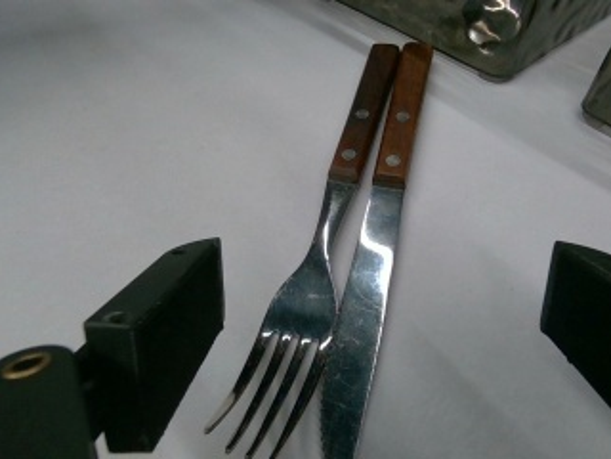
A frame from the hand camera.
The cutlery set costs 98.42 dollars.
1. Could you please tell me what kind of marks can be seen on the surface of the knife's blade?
Fine scratches
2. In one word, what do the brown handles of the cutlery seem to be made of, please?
Wood
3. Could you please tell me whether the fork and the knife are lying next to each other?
Yes, they are side by side.
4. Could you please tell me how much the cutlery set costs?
The cutlery set costs 98.42 dollars.
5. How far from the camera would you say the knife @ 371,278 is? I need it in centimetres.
~14.1 centimetres
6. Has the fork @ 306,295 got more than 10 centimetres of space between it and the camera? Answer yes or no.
Yes
